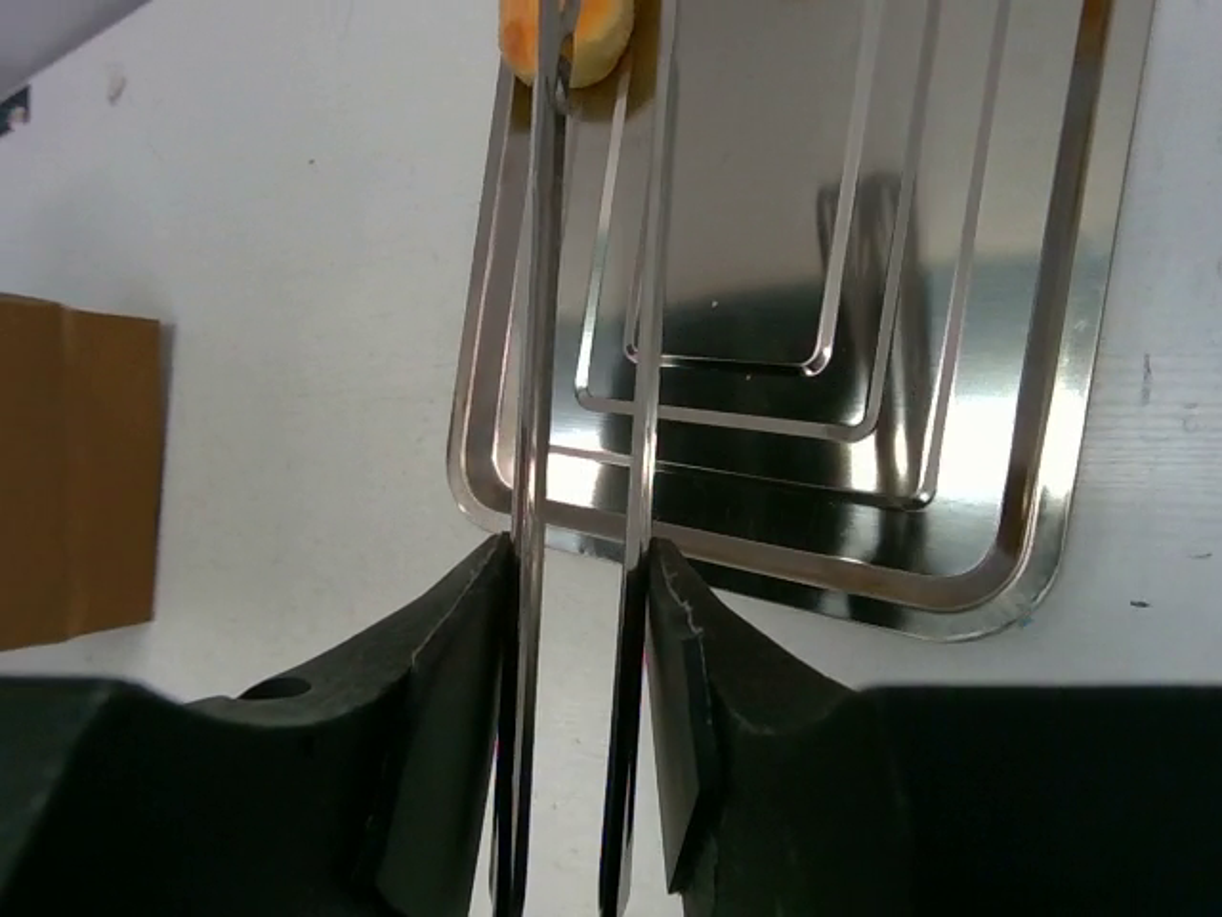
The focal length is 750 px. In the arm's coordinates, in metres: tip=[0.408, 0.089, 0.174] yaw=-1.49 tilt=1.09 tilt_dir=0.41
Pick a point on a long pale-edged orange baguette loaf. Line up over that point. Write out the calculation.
Long pale-edged orange baguette loaf: pixel (604, 33)
Where the gripper would land: (811, 553)
Error right in the picture: about -0.074 m
Error up in the picture: about 0.218 m
Picture right, in the arm's axes = (cos(yaw), sin(yaw)) = (cos(-1.49), sin(-1.49)) = (0.081, -0.997)
Picture up, in the arm's axes = (-sin(yaw), cos(yaw)) = (0.997, 0.081)
Move = error right * picture right + error up * picture up = -0.074 * (0.081, -0.997) + 0.218 * (0.997, 0.081) = (0.211, 0.091) m
New position = tip + move = (0.408, 0.089) + (0.211, 0.091) = (0.619, 0.180) m
Distance to move = sqrt(0.211^2 + 0.091^2) = 0.230 m
Lined up before the move (within 0.02 m)? 0.230 >= 0.02, so no
